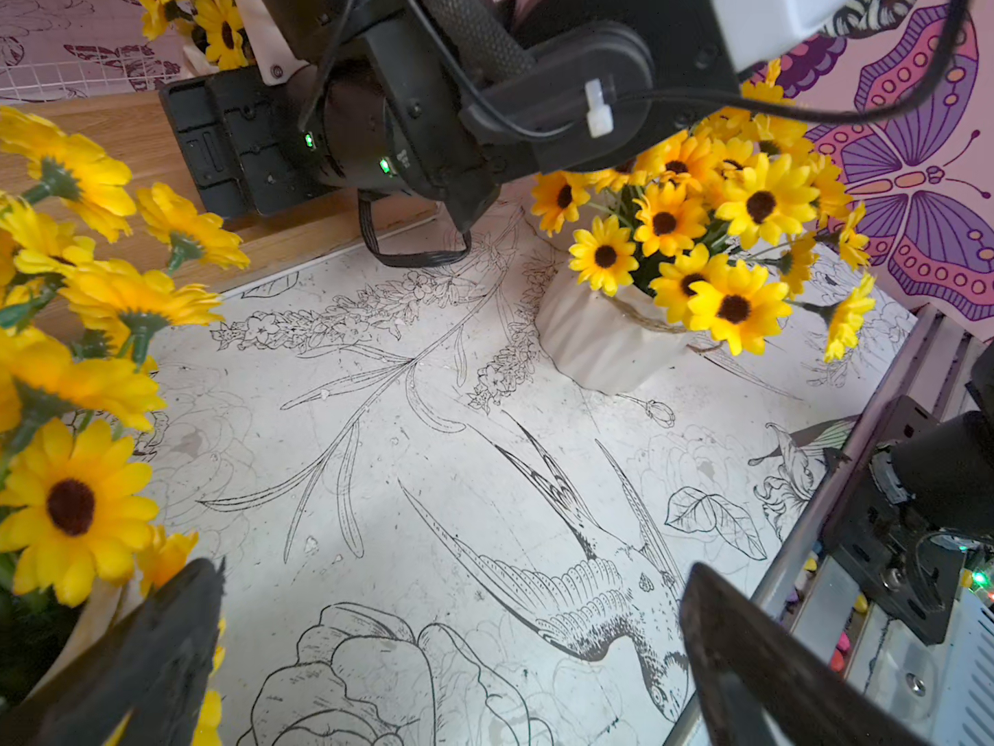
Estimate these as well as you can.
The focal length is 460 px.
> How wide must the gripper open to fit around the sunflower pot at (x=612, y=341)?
About 86 millimeters.
